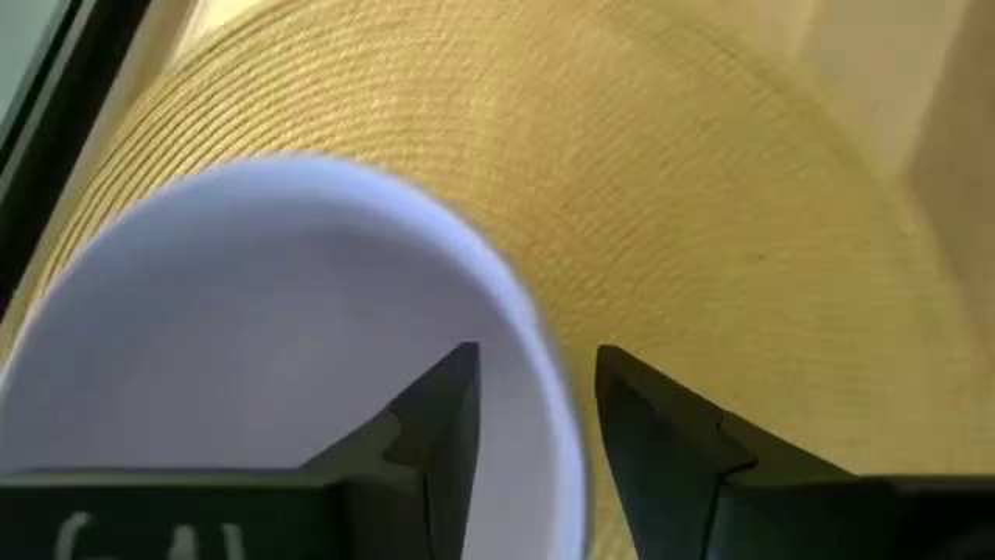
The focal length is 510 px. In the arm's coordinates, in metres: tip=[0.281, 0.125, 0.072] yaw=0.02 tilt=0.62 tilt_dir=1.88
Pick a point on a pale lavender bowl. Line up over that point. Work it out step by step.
Pale lavender bowl: at (233, 343)
Going straight down, the gripper lands at: (569, 385)
Error right in the image ≈ -0.106 m
Error up in the image ≈ 0.013 m
Image right, in the arm's axes = (cos(yaw), sin(yaw)) = (cos(0.02), sin(0.02)) = (1.000, 0.020)
Image up, in the arm's axes = (-sin(yaw), cos(yaw)) = (-0.020, 1.000)
Move = error right · image right + error up · image up = -0.106 · (1.000, 0.020) + 0.013 · (-0.020, 1.000) = (-0.106, 0.011) m
New position = tip + move = (0.281, 0.125) + (-0.106, 0.011) = (0.175, 0.136) m
Distance to move = √((-0.106)² + 0.011²) = 0.107 m
Lined up to begin with (within 0.02 m)? 0.107 ≥ 0.02, so no
